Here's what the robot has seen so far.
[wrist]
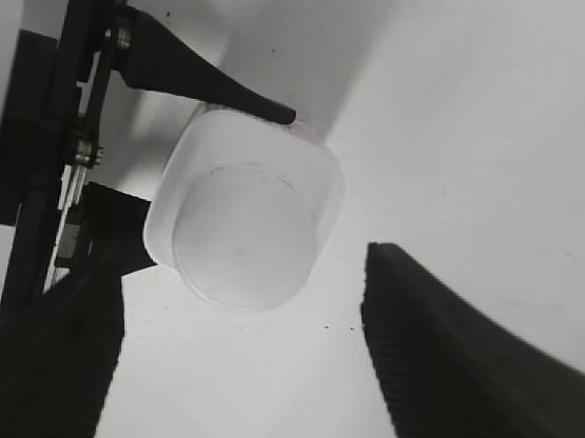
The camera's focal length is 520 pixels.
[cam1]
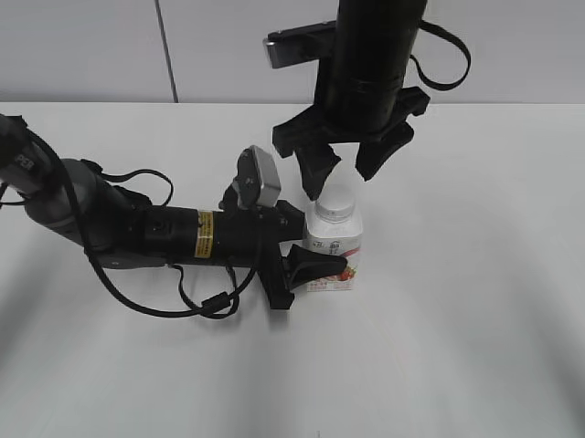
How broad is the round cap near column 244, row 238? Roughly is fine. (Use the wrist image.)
Around 38 mm.
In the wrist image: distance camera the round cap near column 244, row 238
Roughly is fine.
Around 135 mm.
